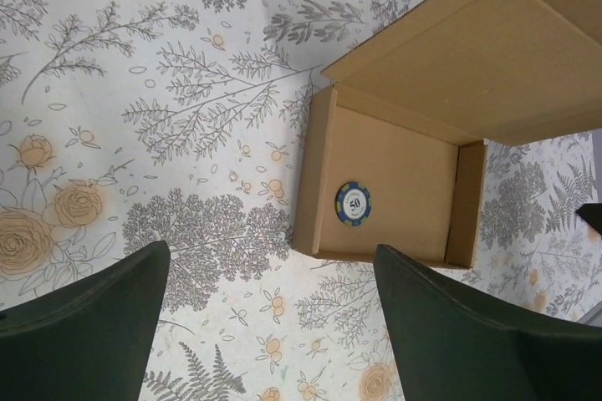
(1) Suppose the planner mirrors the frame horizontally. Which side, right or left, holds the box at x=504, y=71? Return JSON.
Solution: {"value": "left"}
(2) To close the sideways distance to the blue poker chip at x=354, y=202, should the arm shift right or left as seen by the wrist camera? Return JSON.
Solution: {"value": "right"}
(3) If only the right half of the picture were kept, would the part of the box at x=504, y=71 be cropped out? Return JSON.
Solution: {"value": "no"}
